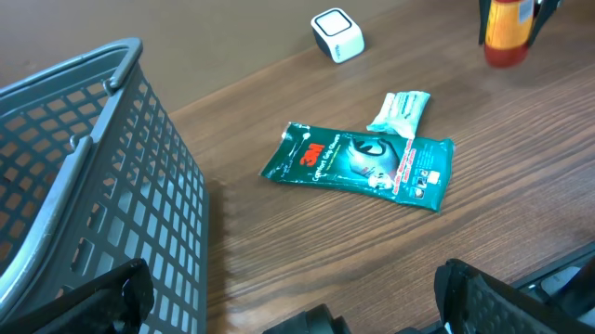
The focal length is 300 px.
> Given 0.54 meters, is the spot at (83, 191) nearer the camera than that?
Yes
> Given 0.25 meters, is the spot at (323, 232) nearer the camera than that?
No
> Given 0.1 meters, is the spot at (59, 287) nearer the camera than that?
No
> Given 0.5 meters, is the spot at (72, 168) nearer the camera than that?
Yes
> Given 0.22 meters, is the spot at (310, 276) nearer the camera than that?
No
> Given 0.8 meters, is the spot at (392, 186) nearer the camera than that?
Yes
